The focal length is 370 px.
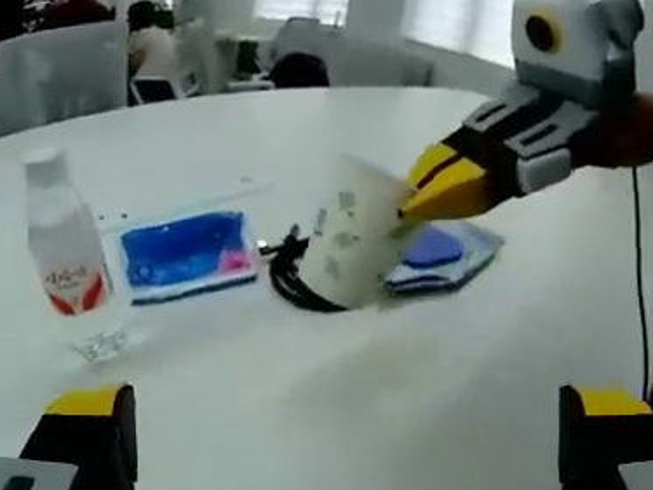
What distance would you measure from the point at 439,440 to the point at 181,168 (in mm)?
537

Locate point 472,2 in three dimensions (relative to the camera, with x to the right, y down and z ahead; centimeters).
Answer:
(99.0, -168.6, 203.0)

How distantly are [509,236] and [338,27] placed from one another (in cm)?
330.2

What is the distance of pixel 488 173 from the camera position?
0.585 feet

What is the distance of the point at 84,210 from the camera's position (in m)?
0.211

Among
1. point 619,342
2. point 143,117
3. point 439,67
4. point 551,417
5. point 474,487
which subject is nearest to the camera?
point 474,487

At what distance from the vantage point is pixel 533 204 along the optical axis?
0.554m

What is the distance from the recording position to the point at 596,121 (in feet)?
0.533

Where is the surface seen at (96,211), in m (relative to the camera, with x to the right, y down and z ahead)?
(-0.331, -0.039, 0.455)

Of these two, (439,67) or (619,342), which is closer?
(619,342)

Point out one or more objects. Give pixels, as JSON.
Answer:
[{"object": "cable", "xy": [288, 281]}]

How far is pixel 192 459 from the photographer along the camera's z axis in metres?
0.221

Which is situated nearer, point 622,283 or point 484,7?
point 622,283

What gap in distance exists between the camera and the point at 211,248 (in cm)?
38.8

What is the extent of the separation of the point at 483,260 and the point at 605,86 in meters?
0.290

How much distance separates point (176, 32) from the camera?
218.4 centimetres

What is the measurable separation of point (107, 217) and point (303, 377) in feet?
1.163

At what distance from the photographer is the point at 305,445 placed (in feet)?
0.788
